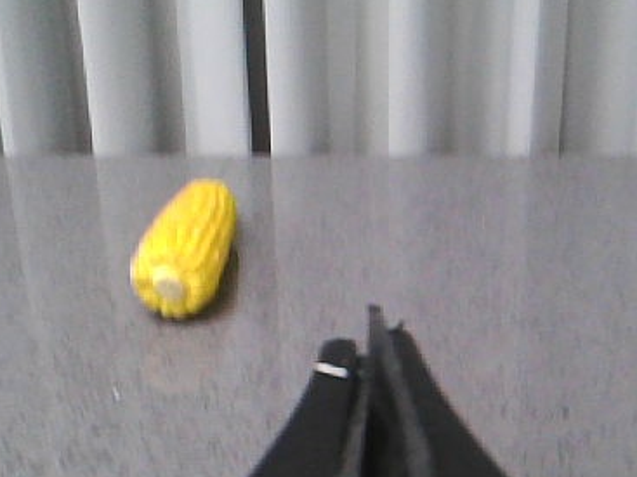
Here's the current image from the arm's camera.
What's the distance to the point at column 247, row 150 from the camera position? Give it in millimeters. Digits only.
845

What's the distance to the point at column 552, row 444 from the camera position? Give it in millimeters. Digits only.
394

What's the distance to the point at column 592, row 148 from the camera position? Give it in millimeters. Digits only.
810

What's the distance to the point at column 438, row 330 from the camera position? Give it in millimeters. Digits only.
494

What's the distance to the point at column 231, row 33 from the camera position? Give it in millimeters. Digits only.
798

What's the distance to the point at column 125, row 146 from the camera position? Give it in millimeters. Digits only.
853

